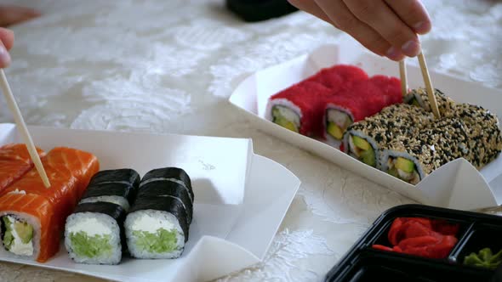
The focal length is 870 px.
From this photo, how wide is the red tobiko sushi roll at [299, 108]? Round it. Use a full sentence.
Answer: A gripper closing on the red tobiko sushi roll at [299, 108] needs an opening of about 0.04 m.
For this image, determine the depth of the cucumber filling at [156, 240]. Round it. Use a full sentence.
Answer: Seen from the camera, the cucumber filling at [156, 240] lies at a depth of 0.52 m.
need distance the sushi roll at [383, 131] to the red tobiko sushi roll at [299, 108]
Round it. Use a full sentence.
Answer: The real-world distance between the sushi roll at [383, 131] and the red tobiko sushi roll at [299, 108] is approximately 0.08 m.
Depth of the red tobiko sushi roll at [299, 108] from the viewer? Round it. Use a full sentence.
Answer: In camera coordinates, the red tobiko sushi roll at [299, 108] has a depth of 0.65 m.
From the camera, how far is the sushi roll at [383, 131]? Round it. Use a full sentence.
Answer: From the lens, the sushi roll at [383, 131] is about 0.59 m away.
